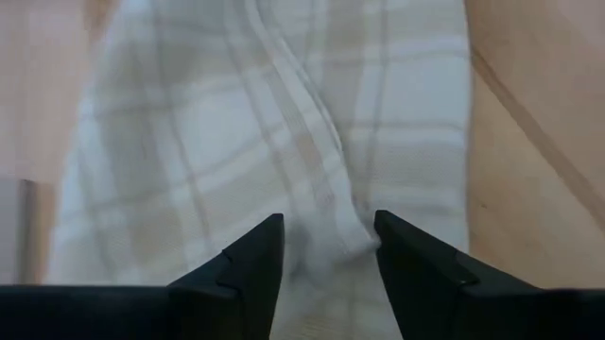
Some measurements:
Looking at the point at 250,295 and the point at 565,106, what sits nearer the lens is the point at 250,295.
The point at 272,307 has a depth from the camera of 8.4 cm.
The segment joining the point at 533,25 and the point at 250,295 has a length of 17.0 cm.
